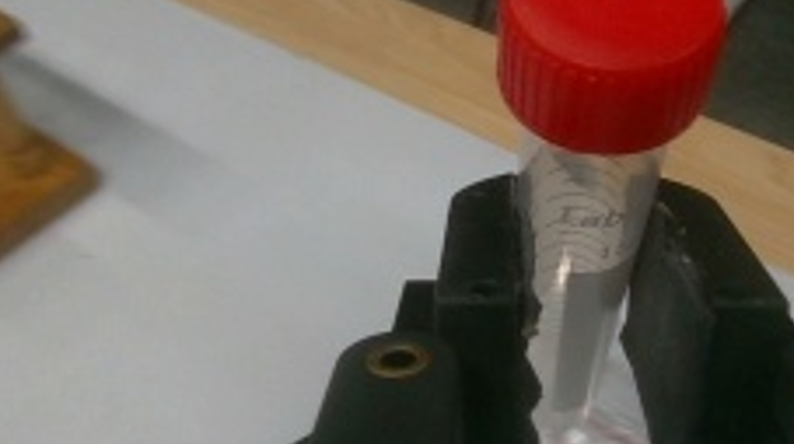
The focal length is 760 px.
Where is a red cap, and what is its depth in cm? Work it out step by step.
Location: (613, 5)
Endpoints: (501, 40), (722, 40)
Apparent size = 722 - 501 = 221 px
Real size ≈ 1.7 cm
Depth = focal length · real size / apparent size = 760 · 1.7 / 221 = 5.8 cm
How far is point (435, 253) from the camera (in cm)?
31.3
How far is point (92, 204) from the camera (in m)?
0.323
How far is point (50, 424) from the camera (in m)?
0.257
